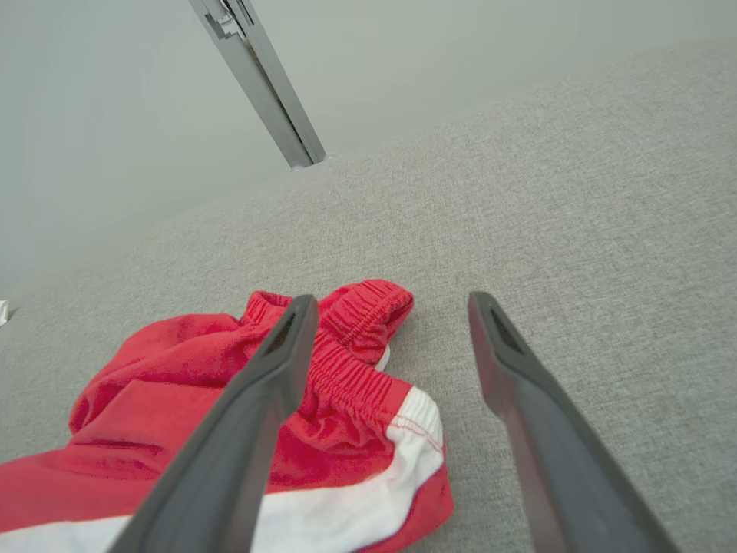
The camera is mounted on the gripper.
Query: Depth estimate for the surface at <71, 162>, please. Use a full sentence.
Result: The depth of the surface at <71, 162> is 713 millimeters.
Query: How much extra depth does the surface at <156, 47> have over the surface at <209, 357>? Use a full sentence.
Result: The distance from the camera to the surface at <156, 47> minus the distance to the surface at <209, 357> comes out to 419 millimeters.
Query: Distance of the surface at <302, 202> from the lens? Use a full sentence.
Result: Relative to the camera, the surface at <302, 202> sits at a depth of 343 millimeters.
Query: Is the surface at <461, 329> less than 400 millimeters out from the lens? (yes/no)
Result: Yes.
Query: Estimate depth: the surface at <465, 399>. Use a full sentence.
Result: In camera coordinates, the surface at <465, 399> has a depth of 170 millimeters.
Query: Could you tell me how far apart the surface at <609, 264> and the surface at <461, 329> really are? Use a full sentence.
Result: Measured point to point, the surface at <609, 264> and the surface at <461, 329> are 81 millimeters apart.
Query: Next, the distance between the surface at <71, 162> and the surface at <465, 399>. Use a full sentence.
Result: The surface at <71, 162> and the surface at <465, 399> sit about 856 millimeters from each other.
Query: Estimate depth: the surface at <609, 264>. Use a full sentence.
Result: The camera depth at the surface at <609, 264> is 186 millimeters.
